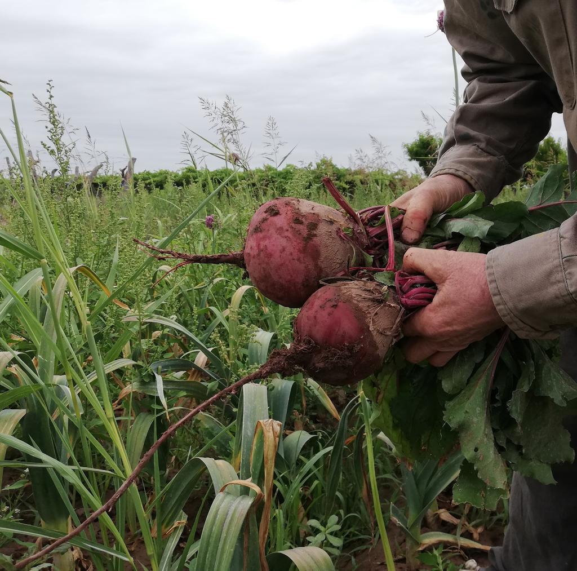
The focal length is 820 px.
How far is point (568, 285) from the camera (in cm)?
74.5
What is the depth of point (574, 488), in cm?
95.5
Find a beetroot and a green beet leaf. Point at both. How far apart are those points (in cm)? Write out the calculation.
Beetroot: at (289, 248), depth ≈ 84.0 cm
Green beet leaf: at (478, 425), depth ≈ 80.8 cm
Offset across the image ≈ 25.7 cm
Depth offset = 84.0 - 80.8 = 3.2 cm
Straight-line distance = √(offset across the image² + depth offset²) = √(25.7² + 3.2²) = 25.9 cm
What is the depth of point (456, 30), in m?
1.03
